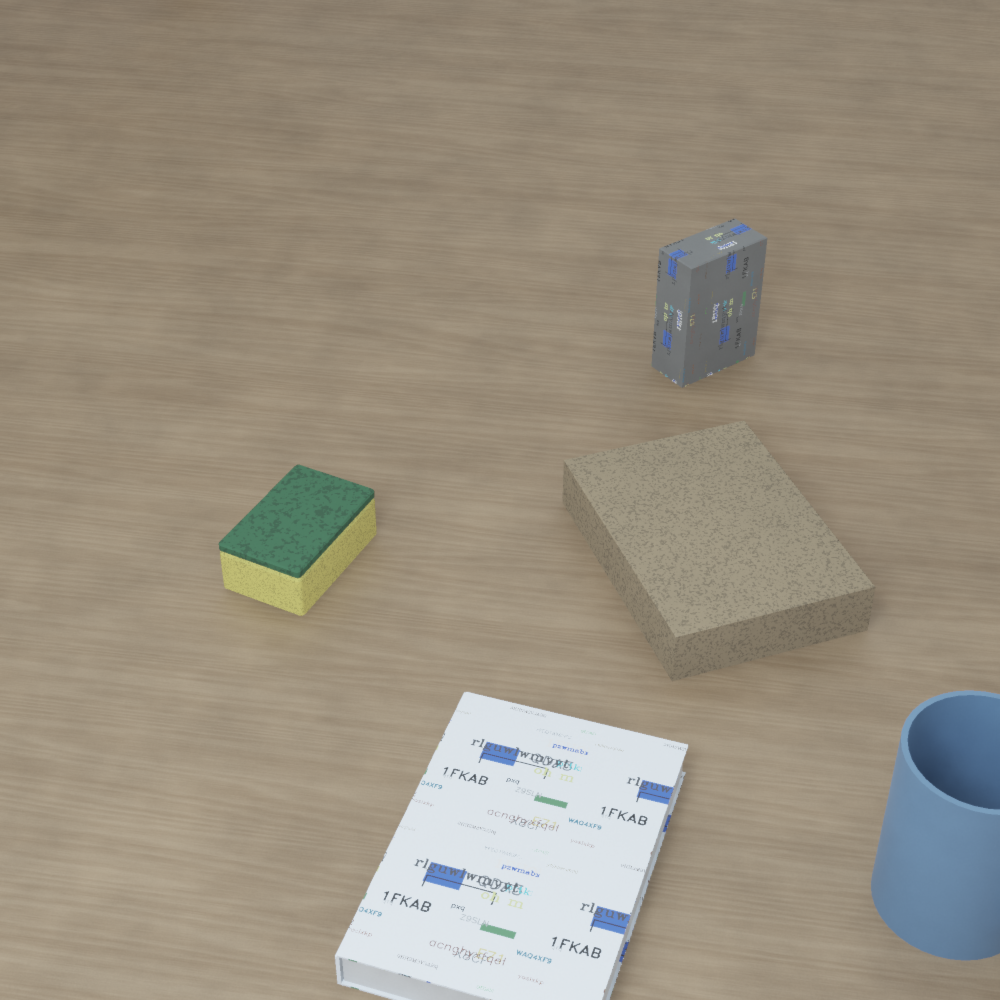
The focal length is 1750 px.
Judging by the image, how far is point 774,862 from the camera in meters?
0.873

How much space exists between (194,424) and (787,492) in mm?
393

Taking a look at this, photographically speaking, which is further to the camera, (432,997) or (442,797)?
(442,797)

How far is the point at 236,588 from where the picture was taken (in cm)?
102.5

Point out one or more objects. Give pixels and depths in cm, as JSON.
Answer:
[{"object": "sponge", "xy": [298, 539], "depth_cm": 101.2}]

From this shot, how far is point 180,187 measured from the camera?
1.409 m

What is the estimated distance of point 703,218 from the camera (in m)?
1.371

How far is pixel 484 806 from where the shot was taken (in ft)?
2.864

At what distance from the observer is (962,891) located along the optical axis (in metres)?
0.798

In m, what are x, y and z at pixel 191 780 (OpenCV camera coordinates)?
(-0.161, 0.146, 0.915)

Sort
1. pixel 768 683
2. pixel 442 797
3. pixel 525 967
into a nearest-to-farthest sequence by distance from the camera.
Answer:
pixel 525 967
pixel 442 797
pixel 768 683

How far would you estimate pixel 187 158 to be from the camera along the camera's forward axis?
144.8cm

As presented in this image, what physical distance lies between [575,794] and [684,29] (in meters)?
0.977

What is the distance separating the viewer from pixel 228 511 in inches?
42.85

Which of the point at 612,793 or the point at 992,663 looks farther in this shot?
the point at 992,663

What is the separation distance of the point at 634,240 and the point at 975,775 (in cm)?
60.8

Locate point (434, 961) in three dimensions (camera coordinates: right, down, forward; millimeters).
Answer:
(-30, 211, 801)

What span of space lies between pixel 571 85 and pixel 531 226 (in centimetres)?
25.0
